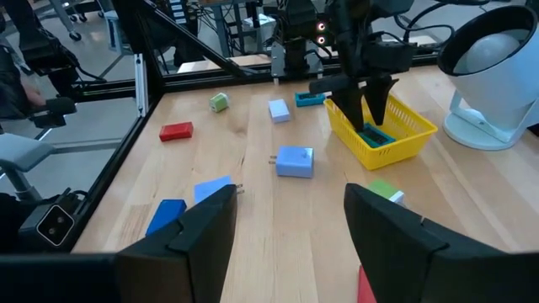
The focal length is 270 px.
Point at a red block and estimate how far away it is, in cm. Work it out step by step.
Pixel: (178, 130)
Endpoints: (159, 134), (193, 129)
Size in the image = √((193 − 159)² + (134 − 129)²) = 34 px
Real size ≈ 6.8 cm
Distance from the camera = focal length × real size / size in the image = 270 × 6.8 / 34 = 54.0 cm
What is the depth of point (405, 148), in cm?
40.3
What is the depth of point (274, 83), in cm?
67.8
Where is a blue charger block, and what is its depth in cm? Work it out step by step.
Pixel: (295, 160)
Endpoints: (276, 160), (312, 163)
Size in the image = √((312 − 276)² + (163 − 160)²) = 36 px
Real size ≈ 5.5 cm
Distance from the camera = focal length × real size / size in the image = 270 × 5.5 / 36 = 41.2 cm
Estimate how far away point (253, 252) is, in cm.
34.0
